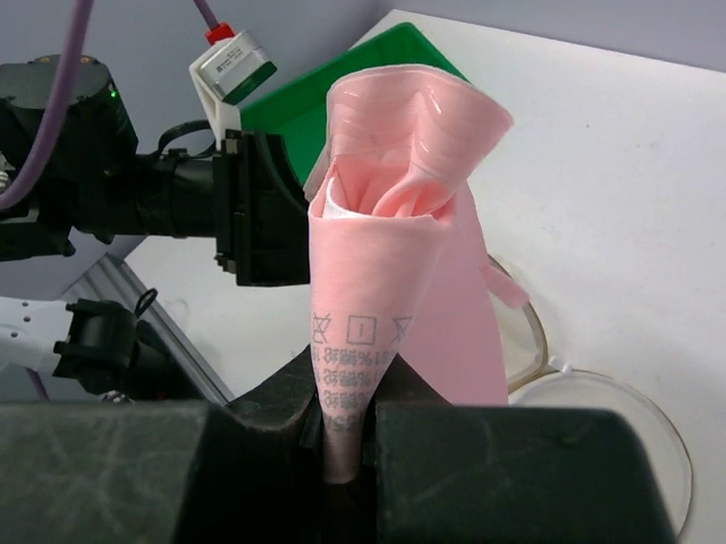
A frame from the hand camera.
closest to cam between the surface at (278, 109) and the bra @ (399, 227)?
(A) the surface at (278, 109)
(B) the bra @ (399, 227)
B
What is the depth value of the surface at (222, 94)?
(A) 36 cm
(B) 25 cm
B
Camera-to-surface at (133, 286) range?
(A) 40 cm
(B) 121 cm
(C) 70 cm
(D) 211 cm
C
